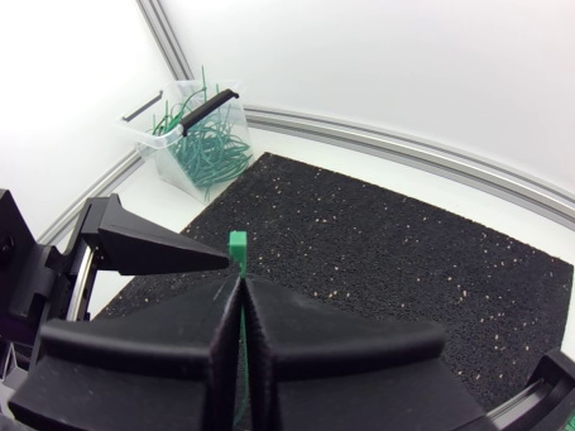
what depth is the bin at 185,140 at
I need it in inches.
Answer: 16.7 in.
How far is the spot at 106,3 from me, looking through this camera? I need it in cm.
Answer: 47.1 cm.
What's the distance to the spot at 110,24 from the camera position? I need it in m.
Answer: 0.510 m.
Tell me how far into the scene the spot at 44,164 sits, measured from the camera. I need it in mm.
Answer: 521 mm.
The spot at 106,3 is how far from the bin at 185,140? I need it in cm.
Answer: 51.2 cm.
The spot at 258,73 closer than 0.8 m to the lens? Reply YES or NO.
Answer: YES.
